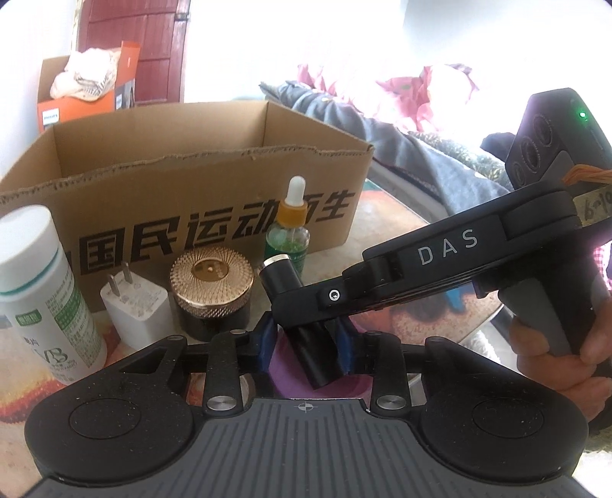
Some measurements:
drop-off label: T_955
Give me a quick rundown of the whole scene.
A gripper is in front of a tabletop with several small items and an open cardboard box on it. A second gripper marked DAS, held by a hand on the right, reaches in over a black cylinder. Behind the table there's a bed with bedding on it, and a closed door at the back.

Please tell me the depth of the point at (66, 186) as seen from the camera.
0.12 meters

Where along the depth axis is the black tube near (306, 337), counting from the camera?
0.14 meters

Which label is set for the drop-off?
The drop-off label is T_955.

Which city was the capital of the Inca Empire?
Cusco was the capital of the Inca Empire.

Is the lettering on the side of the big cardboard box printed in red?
No, the lettering on the big cardboard box is black.

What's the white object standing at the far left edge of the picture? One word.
Bottle

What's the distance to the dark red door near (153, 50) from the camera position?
1.35 meters

